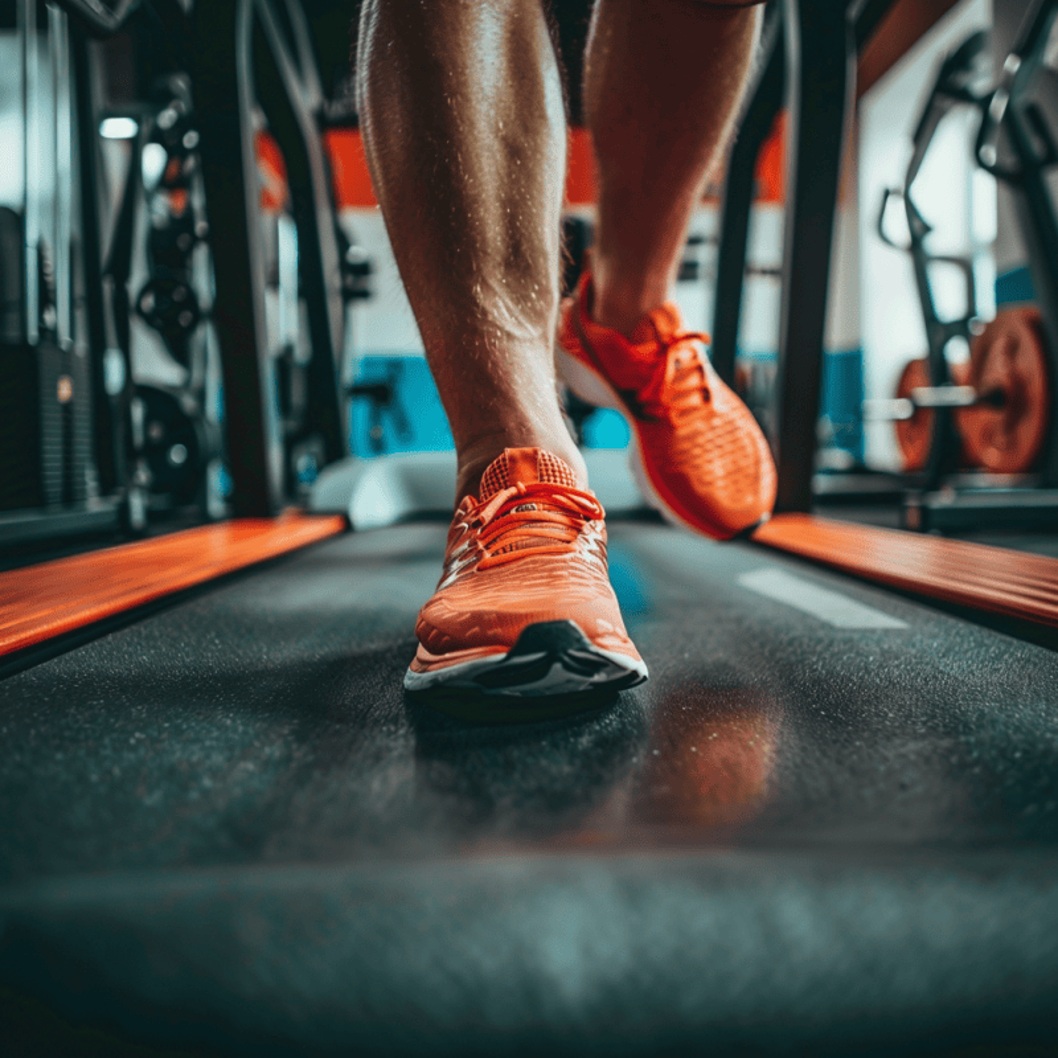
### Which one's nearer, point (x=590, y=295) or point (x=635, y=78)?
point (x=635, y=78)

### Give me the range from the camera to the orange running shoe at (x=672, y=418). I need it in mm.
621

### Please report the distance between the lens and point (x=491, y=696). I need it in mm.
369

